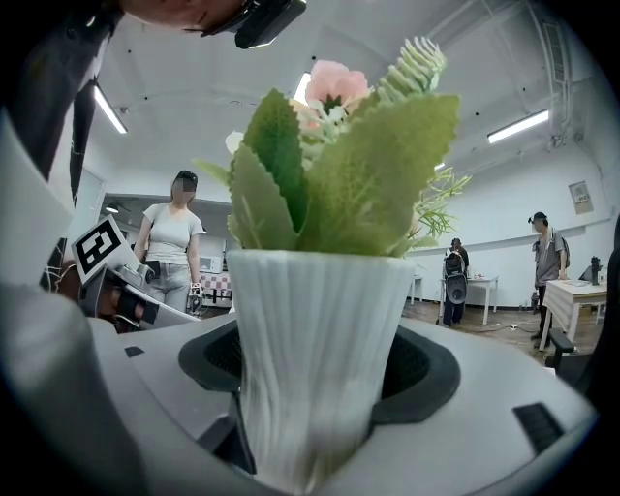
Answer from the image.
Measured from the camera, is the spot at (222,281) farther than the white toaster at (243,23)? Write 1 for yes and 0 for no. This image doesn't seem to have a white toaster in it.
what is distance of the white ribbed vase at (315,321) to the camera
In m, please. I'd say 0.06 m.
